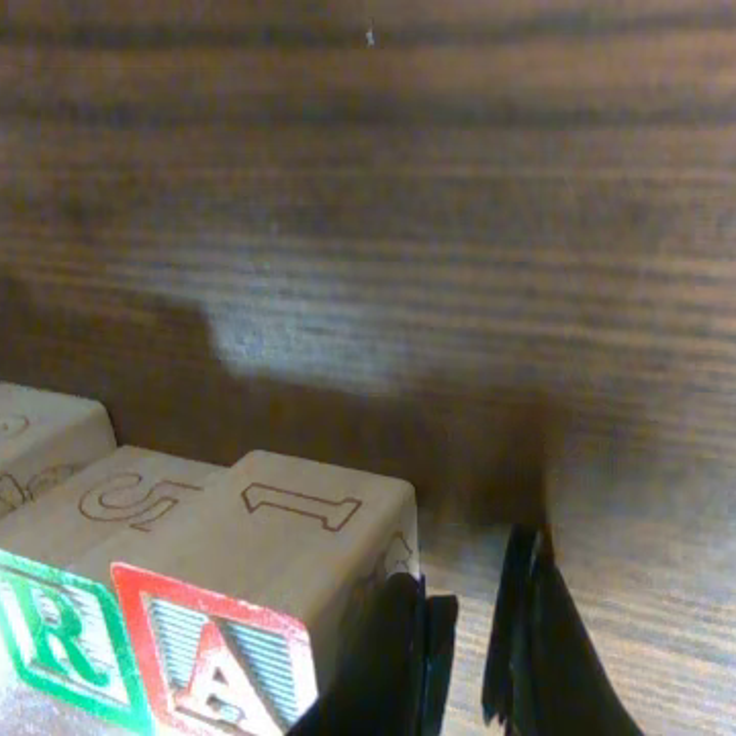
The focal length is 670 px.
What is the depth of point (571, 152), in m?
0.073
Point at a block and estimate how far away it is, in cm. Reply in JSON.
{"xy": [244, 593], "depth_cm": 8.1}
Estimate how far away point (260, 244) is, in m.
0.094
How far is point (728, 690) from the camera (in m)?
0.092
